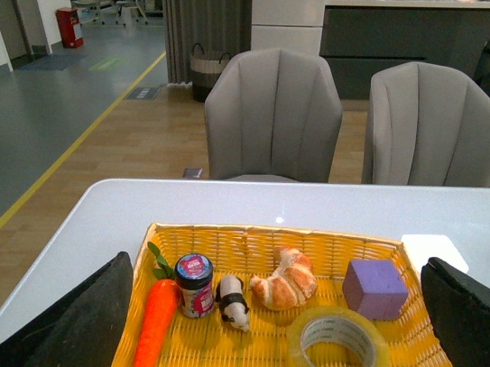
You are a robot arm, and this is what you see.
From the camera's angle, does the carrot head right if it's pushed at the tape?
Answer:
yes
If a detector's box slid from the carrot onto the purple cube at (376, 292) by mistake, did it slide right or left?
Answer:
right
